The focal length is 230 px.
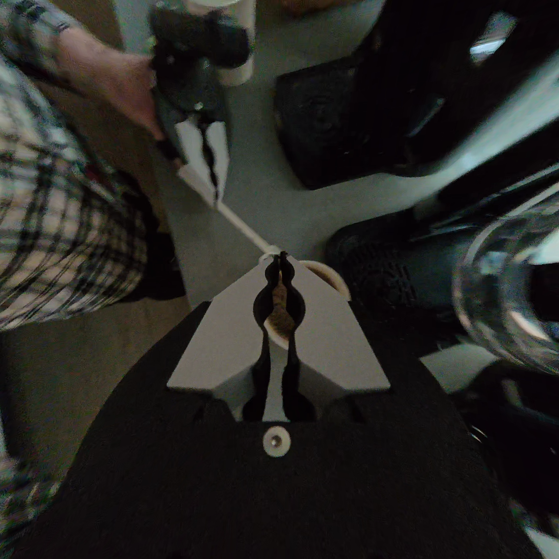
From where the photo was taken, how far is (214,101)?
10.82 inches

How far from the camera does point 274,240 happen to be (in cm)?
34.6

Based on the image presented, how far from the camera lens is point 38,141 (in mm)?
224

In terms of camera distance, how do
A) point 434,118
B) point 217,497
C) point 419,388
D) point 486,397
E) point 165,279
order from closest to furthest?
point 217,497 → point 419,388 → point 434,118 → point 486,397 → point 165,279

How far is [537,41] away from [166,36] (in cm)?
31.7

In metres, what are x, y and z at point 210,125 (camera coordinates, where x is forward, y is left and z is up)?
(0.285, 0.084, 0.187)

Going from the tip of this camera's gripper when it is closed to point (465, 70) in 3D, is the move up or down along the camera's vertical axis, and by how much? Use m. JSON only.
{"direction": "up", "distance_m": 0.213}

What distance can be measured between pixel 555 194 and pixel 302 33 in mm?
451

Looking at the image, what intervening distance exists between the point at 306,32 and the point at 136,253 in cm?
48.3

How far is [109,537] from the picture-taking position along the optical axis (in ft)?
0.124

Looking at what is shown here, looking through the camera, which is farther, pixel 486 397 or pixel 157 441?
pixel 486 397

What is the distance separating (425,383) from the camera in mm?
66

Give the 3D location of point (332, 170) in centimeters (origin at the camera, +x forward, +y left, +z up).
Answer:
(34.3, -7.8, 16.0)

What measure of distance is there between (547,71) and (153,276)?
0.673 m

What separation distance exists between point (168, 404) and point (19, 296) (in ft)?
1.277

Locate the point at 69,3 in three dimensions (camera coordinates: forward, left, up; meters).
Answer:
(1.494, 1.336, 1.761)

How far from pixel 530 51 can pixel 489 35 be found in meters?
0.201

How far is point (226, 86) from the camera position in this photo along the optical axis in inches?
14.22

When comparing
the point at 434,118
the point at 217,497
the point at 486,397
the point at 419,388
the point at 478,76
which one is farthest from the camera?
the point at 486,397

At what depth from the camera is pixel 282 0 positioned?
0.338 meters

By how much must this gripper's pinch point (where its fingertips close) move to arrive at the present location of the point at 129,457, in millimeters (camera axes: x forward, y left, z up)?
(-106, 30, -50)

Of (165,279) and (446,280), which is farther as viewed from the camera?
(165,279)

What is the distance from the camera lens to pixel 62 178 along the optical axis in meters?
0.257

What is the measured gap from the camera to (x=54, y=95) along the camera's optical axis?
4.719 ft

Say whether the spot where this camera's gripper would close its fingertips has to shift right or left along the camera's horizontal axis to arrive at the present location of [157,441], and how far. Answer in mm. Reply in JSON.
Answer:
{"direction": "left", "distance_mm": 26}

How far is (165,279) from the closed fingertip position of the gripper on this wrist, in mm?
572

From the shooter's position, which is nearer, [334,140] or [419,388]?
[419,388]
